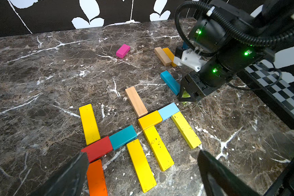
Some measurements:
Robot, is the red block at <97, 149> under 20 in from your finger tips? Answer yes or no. Yes
